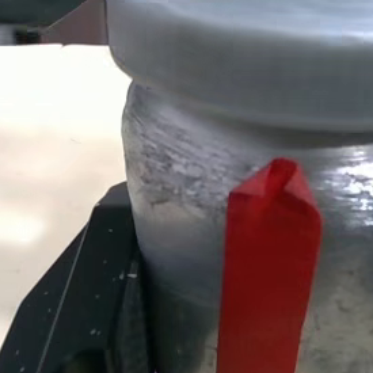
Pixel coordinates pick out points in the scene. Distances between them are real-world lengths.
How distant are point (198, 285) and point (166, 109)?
21 millimetres

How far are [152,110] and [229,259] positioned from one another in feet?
0.061

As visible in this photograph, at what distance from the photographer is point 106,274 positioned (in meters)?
0.067

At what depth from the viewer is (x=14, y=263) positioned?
1.147ft

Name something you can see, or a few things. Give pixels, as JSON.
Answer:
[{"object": "grey lid", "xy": [315, 33]}]

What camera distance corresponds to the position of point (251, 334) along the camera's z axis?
61 millimetres

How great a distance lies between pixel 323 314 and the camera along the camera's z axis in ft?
0.197

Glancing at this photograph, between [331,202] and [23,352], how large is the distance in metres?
0.038

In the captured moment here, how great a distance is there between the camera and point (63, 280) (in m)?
0.068

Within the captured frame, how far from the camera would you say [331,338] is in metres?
0.062

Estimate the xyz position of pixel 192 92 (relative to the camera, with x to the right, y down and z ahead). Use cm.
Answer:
(0.1, -1.0, 5.5)

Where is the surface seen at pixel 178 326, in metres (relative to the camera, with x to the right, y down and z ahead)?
(-0.001, 0.017, 0.068)

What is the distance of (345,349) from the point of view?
0.206 feet

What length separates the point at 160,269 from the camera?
66 mm
